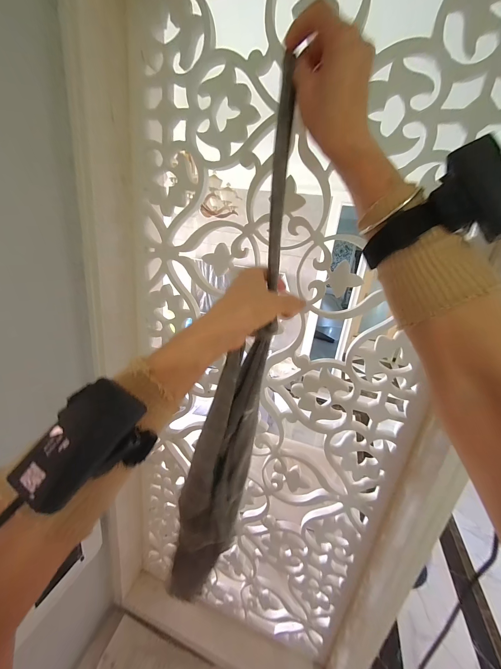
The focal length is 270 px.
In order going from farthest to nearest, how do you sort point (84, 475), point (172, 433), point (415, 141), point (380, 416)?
point (172, 433) → point (380, 416) → point (415, 141) → point (84, 475)

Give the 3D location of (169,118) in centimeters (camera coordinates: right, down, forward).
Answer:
(-12.6, -33.6, 41.5)

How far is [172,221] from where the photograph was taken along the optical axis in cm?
45.4

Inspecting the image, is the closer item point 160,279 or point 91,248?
point 91,248

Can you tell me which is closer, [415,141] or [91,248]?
[415,141]

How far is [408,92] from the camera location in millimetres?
320

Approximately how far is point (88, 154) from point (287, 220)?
303mm

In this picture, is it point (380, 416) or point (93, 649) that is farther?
point (93, 649)

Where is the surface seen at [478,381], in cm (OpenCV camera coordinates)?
(16.4, 3.4, 19.1)

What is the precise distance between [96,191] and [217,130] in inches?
8.05

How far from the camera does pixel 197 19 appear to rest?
370 millimetres

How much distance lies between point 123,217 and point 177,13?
11.21 inches

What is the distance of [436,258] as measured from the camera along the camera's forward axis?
20.4 centimetres

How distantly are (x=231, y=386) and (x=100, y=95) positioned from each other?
1.468ft

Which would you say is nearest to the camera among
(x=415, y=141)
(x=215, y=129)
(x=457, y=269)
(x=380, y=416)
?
(x=457, y=269)

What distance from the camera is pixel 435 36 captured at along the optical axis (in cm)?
30.0

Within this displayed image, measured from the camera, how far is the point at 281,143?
11.12 inches

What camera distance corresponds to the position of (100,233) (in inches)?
16.59

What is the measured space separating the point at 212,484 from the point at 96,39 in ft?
1.972

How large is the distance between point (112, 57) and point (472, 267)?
0.530 m

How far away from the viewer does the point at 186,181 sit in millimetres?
432

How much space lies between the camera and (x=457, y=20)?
0.958 feet

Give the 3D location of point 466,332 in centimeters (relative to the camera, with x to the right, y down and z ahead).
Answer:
(15.7, -0.1, 19.4)
